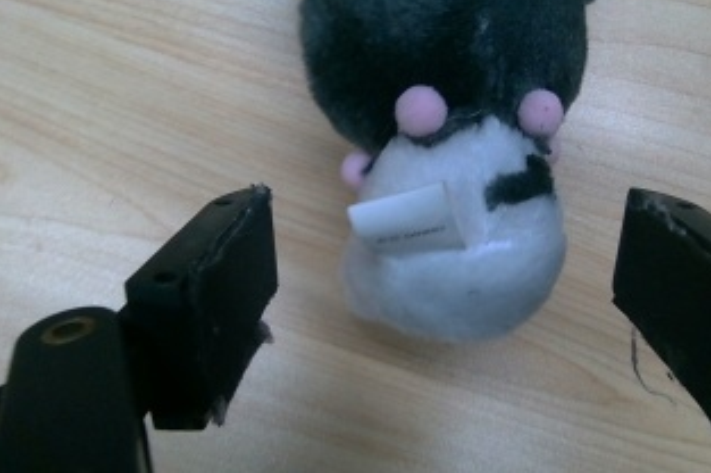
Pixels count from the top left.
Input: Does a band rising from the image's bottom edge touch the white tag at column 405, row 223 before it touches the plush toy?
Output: Yes
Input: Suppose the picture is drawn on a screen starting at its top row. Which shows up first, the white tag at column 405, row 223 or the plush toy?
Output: The plush toy
